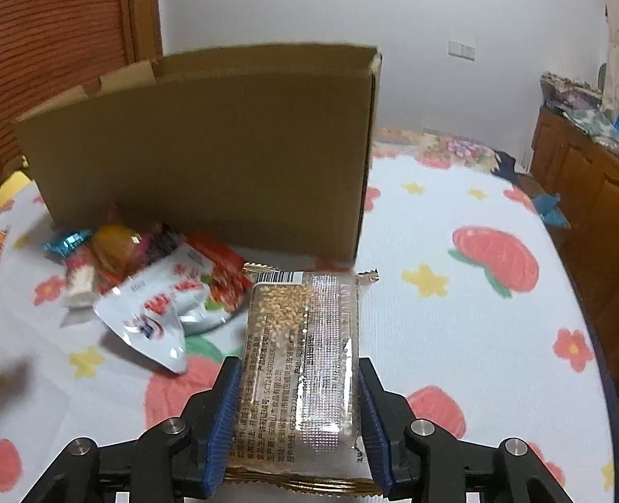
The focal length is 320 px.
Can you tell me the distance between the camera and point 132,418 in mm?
126

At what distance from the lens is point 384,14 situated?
147.8cm

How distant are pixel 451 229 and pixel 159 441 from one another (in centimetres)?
24.8

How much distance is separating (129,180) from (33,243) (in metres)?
0.157

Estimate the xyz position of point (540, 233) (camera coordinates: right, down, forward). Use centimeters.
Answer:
(21.7, -2.2, 24.7)

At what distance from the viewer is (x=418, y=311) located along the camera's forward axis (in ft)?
0.598

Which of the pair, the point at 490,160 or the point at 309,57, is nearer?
the point at 309,57

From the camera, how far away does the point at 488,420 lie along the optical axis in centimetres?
12.7

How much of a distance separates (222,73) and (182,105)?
3.2cm

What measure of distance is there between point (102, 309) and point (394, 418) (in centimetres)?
15.8

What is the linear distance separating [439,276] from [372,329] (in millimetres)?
69

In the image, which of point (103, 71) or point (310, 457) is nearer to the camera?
point (310, 457)

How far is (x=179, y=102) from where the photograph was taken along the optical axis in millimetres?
155

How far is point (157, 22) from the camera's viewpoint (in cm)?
159.7

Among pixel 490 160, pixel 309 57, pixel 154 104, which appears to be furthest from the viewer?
pixel 490 160

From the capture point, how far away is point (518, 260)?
0.218 metres

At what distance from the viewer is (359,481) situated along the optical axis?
90mm

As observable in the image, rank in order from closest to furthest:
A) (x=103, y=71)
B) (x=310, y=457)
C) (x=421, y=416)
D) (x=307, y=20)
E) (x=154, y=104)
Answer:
1. (x=310, y=457)
2. (x=421, y=416)
3. (x=154, y=104)
4. (x=103, y=71)
5. (x=307, y=20)

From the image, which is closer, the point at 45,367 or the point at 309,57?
the point at 45,367

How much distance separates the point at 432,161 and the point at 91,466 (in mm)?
388

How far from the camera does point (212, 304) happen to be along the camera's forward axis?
17.5cm

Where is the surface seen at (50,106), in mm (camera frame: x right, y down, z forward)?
(-251, -153, 218)

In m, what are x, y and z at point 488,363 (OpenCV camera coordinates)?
(0.101, 0.060, 0.152)
